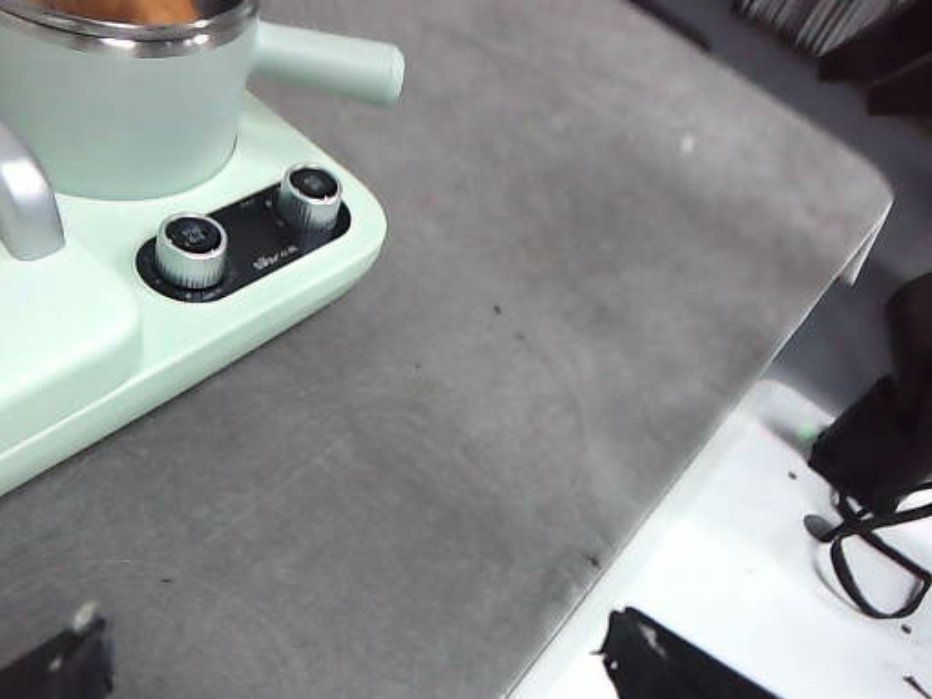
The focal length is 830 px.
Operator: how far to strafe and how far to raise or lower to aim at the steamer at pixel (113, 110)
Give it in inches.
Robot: 4.5 inches to the left / 3.1 inches up.
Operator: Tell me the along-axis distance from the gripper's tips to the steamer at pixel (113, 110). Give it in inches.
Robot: 11.8 inches.
